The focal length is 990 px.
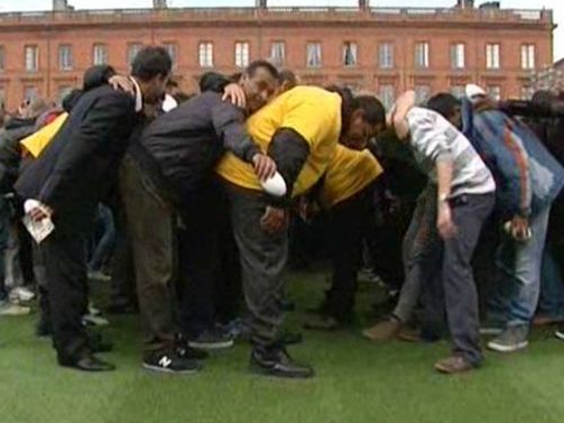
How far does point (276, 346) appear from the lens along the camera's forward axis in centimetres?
567

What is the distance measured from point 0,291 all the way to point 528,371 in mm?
4599

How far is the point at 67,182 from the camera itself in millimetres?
5721

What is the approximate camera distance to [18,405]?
16.2ft

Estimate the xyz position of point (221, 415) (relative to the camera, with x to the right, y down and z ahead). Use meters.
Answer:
(-0.29, 0.98, 4.73)

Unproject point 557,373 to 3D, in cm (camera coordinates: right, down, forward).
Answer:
(159, 93, 569)

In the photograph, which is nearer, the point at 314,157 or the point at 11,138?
the point at 314,157

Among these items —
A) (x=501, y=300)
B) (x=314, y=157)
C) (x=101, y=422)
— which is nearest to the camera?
(x=101, y=422)

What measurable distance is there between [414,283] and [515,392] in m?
1.53

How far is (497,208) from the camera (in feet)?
21.4

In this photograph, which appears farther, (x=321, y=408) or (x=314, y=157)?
(x=314, y=157)

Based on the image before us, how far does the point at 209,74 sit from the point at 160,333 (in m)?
2.05

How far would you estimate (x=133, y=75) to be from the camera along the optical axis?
236 inches

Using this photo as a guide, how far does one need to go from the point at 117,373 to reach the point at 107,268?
16.7ft

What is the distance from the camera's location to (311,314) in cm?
781

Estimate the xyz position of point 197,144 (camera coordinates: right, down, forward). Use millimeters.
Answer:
(-494, -395, 5799)

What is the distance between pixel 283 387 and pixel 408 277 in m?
1.70

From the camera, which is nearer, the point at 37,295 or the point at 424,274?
the point at 424,274

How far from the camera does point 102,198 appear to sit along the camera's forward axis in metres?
6.28

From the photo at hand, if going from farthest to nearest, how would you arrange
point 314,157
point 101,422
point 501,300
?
point 501,300 > point 314,157 > point 101,422

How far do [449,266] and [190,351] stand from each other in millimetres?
1680

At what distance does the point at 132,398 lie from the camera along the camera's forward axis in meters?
5.07

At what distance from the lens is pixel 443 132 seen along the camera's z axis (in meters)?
5.84
